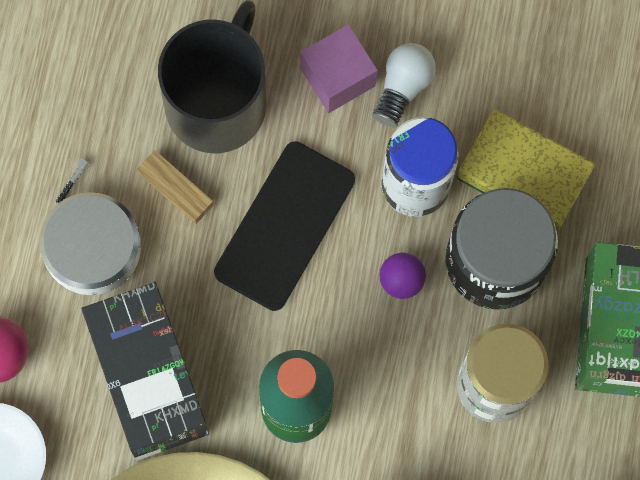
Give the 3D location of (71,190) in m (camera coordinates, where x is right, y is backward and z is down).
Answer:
(-0.217, -1.947, -0.043)

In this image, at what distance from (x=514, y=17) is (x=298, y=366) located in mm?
430

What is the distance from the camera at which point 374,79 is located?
6.385 feet

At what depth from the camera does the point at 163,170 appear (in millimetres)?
1935

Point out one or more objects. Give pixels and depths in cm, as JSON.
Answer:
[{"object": "ball", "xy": [402, 275], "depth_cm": 189.4}, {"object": "sponge", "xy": [525, 165], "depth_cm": 192.8}]

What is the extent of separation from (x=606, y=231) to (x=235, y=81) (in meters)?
0.352

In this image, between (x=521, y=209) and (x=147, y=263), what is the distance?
332 mm

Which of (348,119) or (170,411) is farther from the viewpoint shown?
(348,119)

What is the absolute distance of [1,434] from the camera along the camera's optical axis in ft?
6.222

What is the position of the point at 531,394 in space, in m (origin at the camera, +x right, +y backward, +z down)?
(0.170, -1.793, 0.124)

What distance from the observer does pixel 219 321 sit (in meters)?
1.924

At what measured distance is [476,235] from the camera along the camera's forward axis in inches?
72.44

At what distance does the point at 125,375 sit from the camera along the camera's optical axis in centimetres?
184.0

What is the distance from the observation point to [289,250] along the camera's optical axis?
1.930m

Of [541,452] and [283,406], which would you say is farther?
[541,452]

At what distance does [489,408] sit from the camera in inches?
72.12

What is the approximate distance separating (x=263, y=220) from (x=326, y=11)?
0.201 meters
